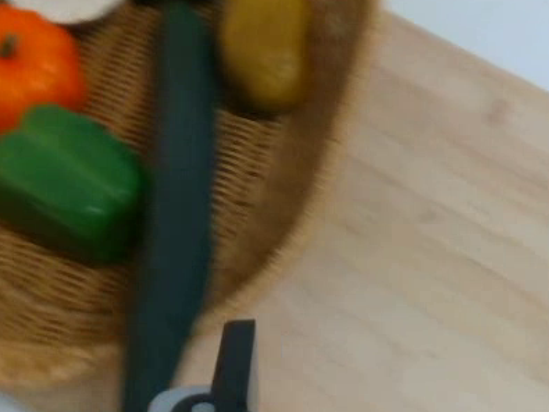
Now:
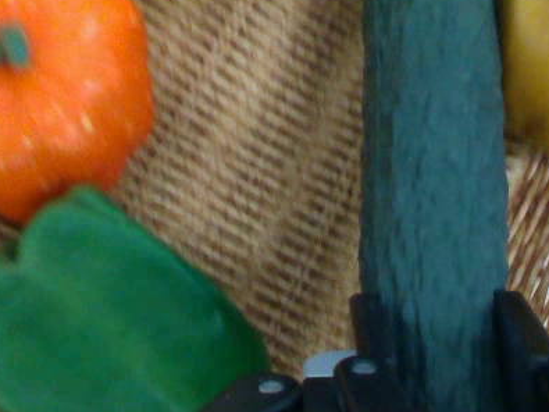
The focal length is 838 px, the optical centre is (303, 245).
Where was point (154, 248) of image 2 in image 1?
[84, 121]
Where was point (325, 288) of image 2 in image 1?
hidden
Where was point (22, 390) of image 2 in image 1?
[24, 179]
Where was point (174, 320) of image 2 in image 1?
[95, 148]
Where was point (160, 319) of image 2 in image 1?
[88, 148]
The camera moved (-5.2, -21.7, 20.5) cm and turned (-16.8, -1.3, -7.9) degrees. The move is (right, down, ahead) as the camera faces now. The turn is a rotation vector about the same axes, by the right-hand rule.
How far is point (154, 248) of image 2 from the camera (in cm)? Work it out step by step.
Same point in image 1: (84, 121)
Lens distortion: small
Corrected for the turn = (84, 121) rotated by (16.8, 1.3, 7.9) degrees = (123, -179)
Disparity in y = -179 - 248 = -427 px
Pixels from centre = -179 - 245 = -424 px
Depth = (focal length × move down - pixels from centre × move ahead) / disparity = (838 × (-21.7) - (-424) × 20.5) / (-427) = (-18184.6 - (-8692)) / (-427) = -9492.6 / (-427) = 22.2 cm
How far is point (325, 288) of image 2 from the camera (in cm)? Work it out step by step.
Same point in image 1: hidden, so can't triangulate
Estimated depth ≈ 28.3 cm
